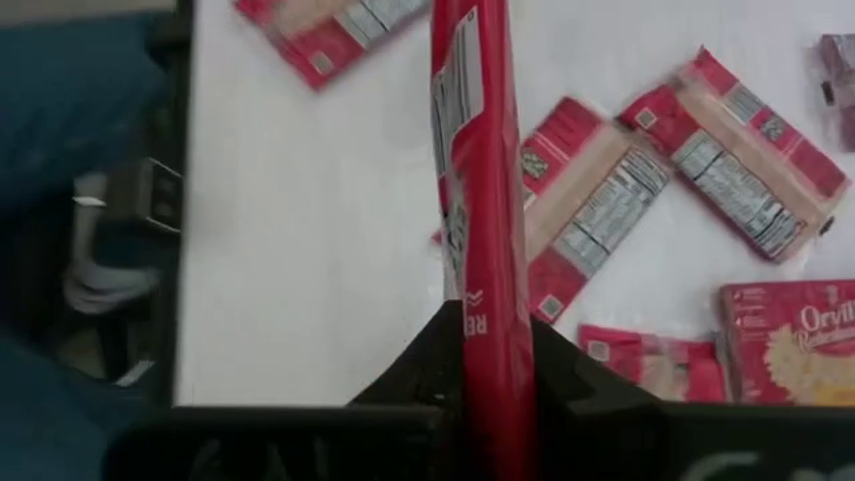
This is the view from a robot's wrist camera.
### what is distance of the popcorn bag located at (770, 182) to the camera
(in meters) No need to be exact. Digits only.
0.33

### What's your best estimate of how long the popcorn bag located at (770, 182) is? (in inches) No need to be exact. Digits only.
6

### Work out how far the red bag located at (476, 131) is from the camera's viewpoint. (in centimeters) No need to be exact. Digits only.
8

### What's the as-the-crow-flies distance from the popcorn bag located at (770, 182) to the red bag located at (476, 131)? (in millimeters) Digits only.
355

